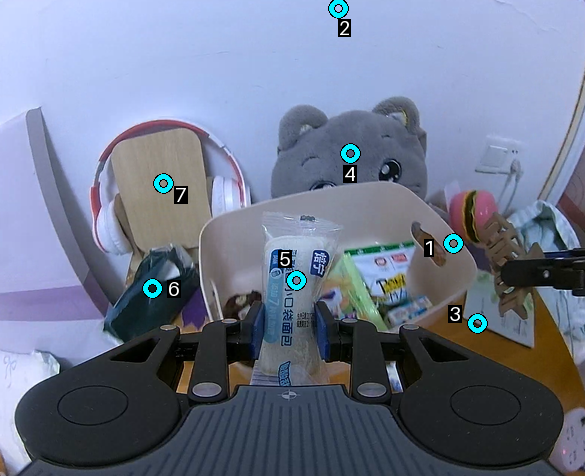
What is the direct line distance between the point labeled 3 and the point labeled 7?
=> 49.0 cm
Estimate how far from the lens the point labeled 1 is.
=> 32.0 cm
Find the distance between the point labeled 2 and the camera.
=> 27.1 cm
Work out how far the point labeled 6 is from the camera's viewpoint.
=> 30.5 cm
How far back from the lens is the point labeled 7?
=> 34.0 cm
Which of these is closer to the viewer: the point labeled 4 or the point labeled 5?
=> The point labeled 5
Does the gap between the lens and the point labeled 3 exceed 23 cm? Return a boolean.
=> True
